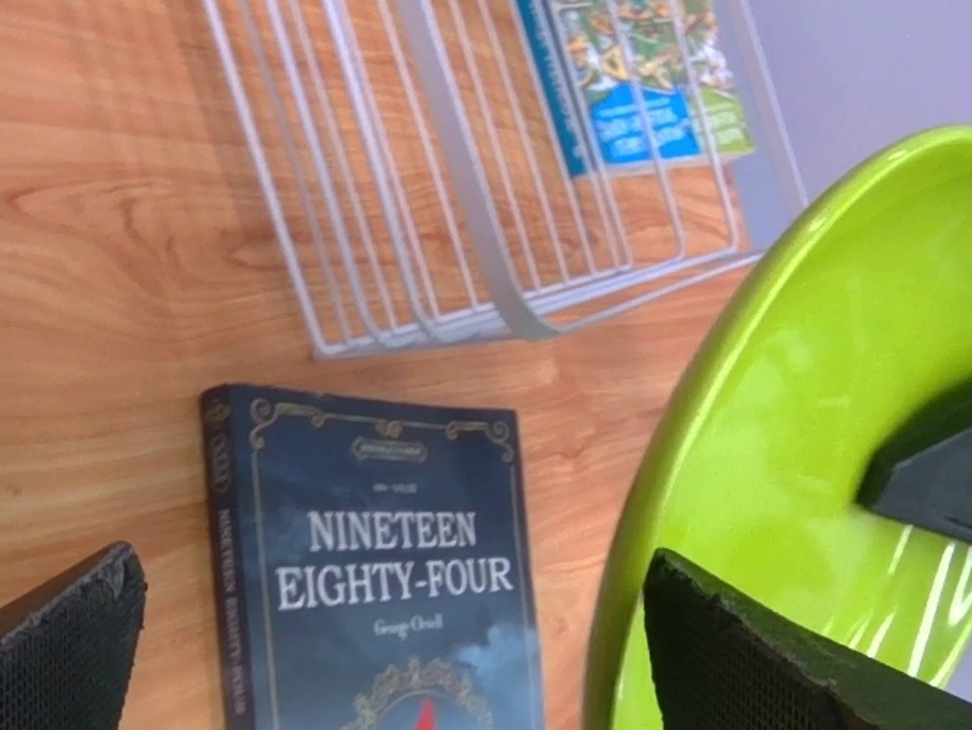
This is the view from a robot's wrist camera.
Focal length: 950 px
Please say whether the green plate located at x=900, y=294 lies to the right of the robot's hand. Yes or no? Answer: yes
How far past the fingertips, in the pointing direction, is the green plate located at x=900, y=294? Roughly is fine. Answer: 6 cm
